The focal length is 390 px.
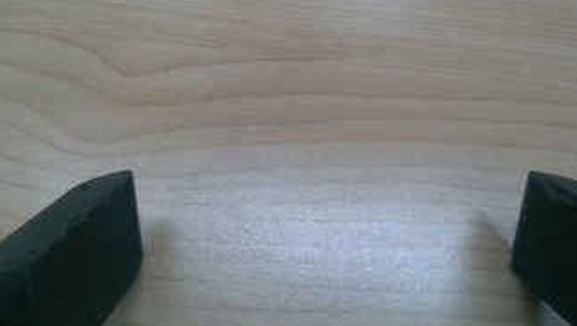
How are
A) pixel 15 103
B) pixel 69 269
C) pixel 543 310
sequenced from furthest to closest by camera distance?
pixel 15 103, pixel 543 310, pixel 69 269

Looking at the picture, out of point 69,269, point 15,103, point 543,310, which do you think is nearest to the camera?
point 69,269

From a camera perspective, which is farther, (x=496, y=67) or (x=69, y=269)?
(x=496, y=67)

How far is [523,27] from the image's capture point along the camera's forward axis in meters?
0.132

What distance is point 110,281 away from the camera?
0.246 feet

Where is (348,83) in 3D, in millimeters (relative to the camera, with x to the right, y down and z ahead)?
(19, -25, 122)

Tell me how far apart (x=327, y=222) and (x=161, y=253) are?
0.043 metres

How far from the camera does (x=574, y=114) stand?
11.7cm

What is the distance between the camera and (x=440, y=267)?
3.83 inches

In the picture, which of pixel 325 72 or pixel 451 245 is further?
pixel 325 72

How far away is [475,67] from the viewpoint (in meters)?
0.125

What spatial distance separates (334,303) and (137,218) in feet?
0.162

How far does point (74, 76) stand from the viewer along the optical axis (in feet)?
0.408

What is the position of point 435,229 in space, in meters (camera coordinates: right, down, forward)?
(0.038, 0.017, 0.101)

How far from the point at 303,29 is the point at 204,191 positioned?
0.214 ft

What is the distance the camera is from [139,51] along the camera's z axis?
12.9 centimetres

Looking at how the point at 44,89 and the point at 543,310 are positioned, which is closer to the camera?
the point at 543,310

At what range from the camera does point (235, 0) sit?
139 mm

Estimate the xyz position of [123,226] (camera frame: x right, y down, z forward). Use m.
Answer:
(-0.033, 0.013, 0.079)

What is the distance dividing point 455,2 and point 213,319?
0.129 m

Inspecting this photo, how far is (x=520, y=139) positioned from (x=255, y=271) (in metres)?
0.084

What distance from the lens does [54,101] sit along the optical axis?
0.120 meters
